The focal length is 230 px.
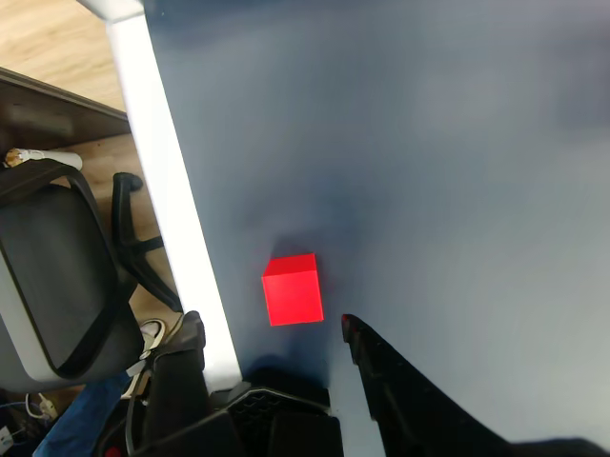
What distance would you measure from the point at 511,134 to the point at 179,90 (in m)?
0.20

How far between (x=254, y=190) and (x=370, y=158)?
79 millimetres

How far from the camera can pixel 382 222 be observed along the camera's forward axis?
0.16 metres

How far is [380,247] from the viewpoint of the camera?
0.17 m

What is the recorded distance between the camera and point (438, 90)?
13.9 centimetres

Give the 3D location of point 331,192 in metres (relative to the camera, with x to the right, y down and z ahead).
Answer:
(0.022, -0.024, 0.157)

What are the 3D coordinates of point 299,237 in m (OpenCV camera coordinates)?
(0.001, 0.007, 0.165)

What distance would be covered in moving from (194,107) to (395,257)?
16.5cm

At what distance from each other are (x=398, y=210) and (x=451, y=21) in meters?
0.11

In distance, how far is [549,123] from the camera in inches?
5.60

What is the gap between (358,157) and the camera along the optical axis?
150 millimetres

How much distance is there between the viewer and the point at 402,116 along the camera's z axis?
0.14m

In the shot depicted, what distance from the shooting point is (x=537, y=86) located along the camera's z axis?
0.448 ft

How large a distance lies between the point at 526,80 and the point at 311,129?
13.0cm

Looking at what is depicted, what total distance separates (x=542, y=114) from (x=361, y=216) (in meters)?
0.12

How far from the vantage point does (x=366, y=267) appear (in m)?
0.17

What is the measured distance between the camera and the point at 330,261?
171mm

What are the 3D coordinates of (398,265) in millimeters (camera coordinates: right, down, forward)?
(73, 27, 171)
